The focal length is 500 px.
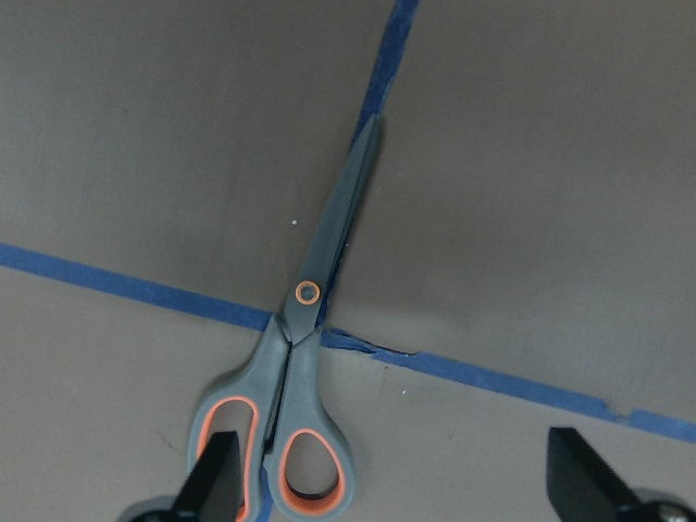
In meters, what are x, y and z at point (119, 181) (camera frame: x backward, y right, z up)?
(-0.222, -0.103, 0.035)

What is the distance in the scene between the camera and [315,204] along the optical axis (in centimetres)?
22.6

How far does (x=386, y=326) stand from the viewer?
0.236 metres

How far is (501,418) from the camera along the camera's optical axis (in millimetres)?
245

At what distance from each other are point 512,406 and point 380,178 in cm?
12.7

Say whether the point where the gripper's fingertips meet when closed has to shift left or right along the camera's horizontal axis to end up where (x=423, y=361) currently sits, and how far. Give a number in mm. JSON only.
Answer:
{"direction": "right", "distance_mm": 22}

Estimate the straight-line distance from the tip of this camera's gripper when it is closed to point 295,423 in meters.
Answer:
0.089

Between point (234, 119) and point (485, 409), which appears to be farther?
point (485, 409)

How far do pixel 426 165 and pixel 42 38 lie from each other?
0.173 m

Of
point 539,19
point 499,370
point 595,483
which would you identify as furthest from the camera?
point 499,370

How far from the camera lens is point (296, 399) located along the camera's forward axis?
0.776 ft

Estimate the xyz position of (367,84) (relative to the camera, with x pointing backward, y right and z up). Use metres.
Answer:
(-0.219, 0.006, 0.076)

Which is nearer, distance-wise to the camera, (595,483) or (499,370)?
(595,483)

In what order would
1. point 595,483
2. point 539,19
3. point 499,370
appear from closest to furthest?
point 595,483, point 539,19, point 499,370

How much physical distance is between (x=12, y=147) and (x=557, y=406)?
0.277 meters

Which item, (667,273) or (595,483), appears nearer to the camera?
(595,483)

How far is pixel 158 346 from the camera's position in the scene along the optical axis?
0.235 m

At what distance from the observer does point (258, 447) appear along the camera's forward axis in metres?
0.240

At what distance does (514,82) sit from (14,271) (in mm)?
240

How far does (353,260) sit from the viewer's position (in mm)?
231

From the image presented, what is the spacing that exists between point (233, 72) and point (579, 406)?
0.224 metres

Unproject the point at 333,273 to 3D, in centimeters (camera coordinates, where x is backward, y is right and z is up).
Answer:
(-23.0, -0.9, -0.6)

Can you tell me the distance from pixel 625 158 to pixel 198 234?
196mm

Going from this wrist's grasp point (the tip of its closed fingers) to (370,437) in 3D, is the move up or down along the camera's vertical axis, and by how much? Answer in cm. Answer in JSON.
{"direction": "down", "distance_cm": 2.8}

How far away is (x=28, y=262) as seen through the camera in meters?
0.227

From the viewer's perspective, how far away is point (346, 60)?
21.7cm

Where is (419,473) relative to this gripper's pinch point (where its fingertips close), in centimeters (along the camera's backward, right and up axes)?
(-8.8, 2.1, -4.7)
